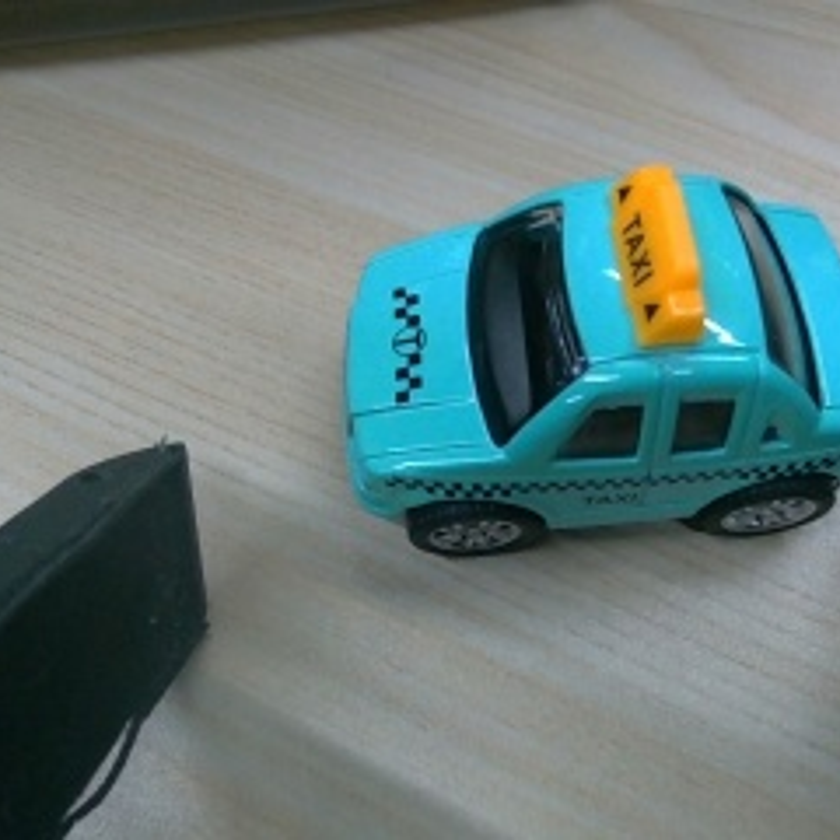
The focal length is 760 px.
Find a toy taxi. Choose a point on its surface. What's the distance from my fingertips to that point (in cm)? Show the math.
Where the fingertips would meet: at (559, 463), depth ≈ 11.2 cm
Toy taxi: at (617, 358), depth ≈ 7.7 cm
Ahead = object depth - fingertip depth = 7.7 - 11.2 = -3.5 cm
Right of the fingertips ≈ 0.3 cm
Down from the fingertips ≈ -1.3 cm
Straight-line distance = √(ahead² + right² + down²) = √((-3.5)² + 0.3² + (-1.3)²) = 3.7 cm
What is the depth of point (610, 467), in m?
0.084
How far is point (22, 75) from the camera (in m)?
0.145
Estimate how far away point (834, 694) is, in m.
0.092
